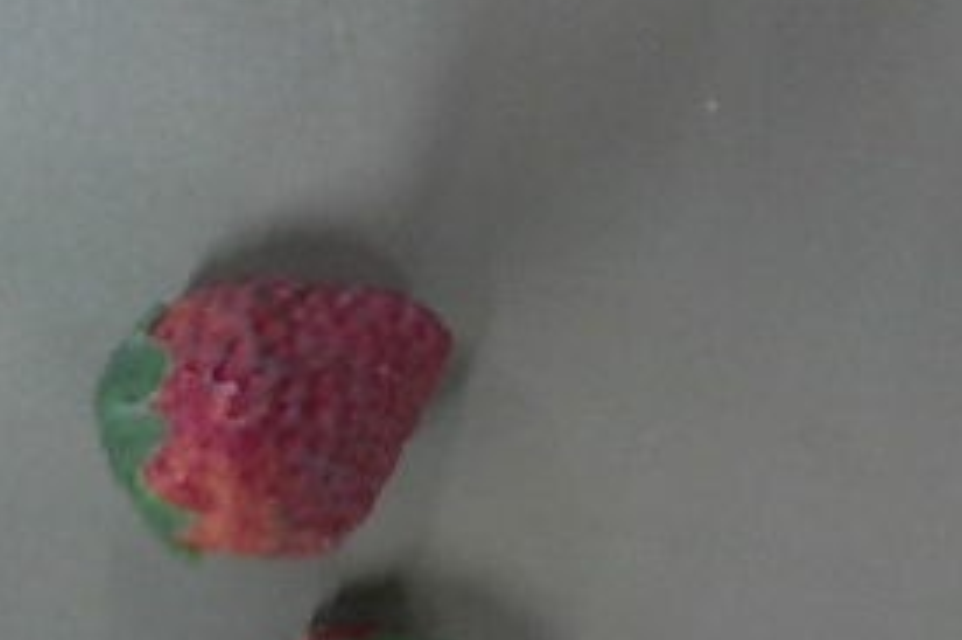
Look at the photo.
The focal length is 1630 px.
The strawberry at column 260, row 410 has a width of 3.5 centimeters.
